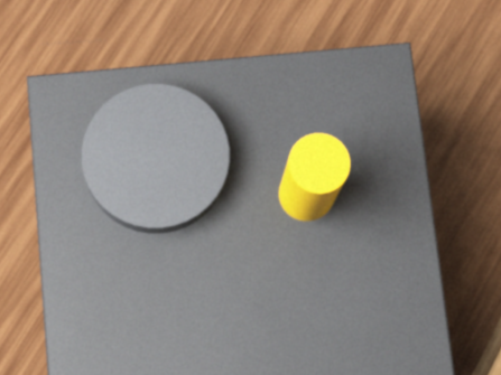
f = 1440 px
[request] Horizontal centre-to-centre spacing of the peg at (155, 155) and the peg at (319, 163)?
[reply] 4.1 cm
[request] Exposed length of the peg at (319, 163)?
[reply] 3.7 cm
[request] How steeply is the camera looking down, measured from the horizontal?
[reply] 78 deg
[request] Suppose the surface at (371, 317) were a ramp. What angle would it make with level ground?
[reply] 0 deg
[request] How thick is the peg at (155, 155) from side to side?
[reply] 3.8 cm
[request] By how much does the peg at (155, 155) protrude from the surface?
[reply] 0.9 cm
